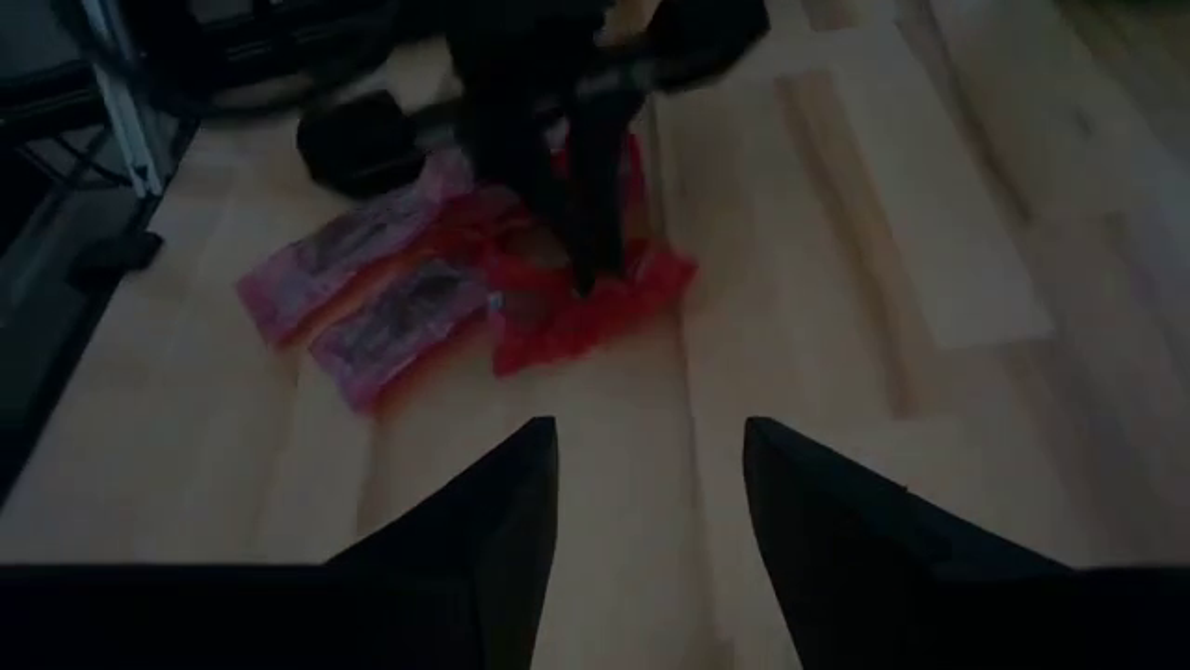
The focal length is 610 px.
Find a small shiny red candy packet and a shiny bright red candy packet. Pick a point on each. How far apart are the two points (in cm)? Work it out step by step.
Small shiny red candy packet: at (365, 350), depth ≈ 27.9 cm
Shiny bright red candy packet: at (551, 324), depth ≈ 26.5 cm
Difference in the image plane ≈ 8.8 cm
Depth difference = 27.9 − 26.5 = 1.4 cm
Total distance = √(difference in the image plane² + depth difference²) = √(8.8² + 1.4²) = 8.9 cm
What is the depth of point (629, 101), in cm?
23.5
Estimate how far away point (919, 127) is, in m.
0.281
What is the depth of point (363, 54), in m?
0.435
